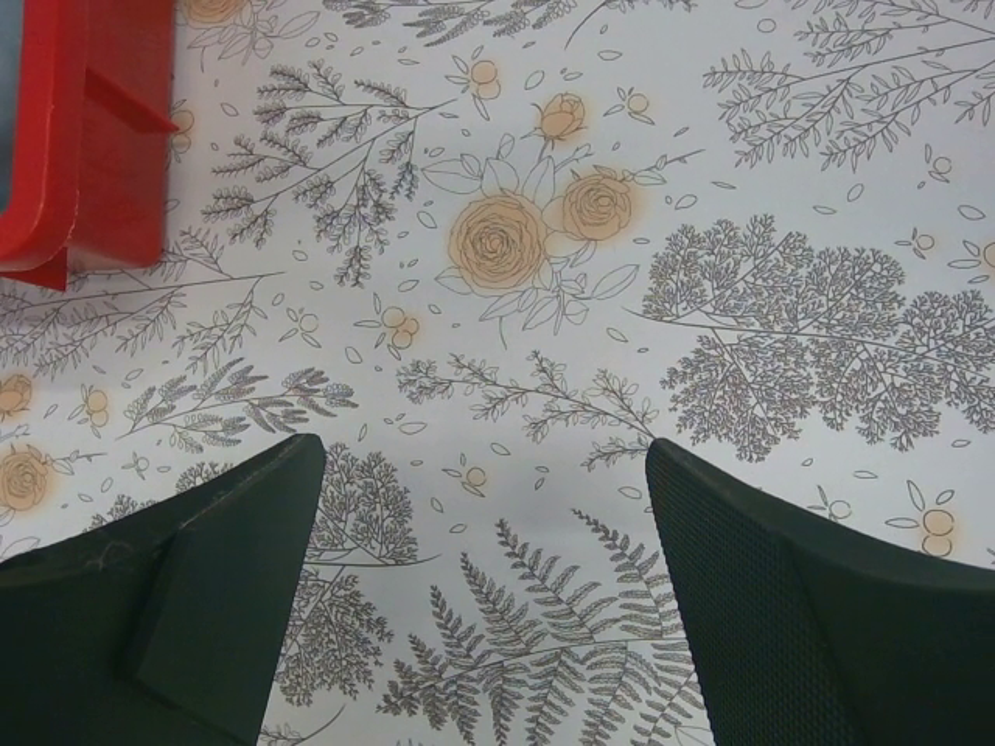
[request] how far from the red plastic basket at (90, 131) are the gripper tips right now
A) 27 mm B) 52 mm C) 193 mm D) 101 mm
[reply] C) 193 mm
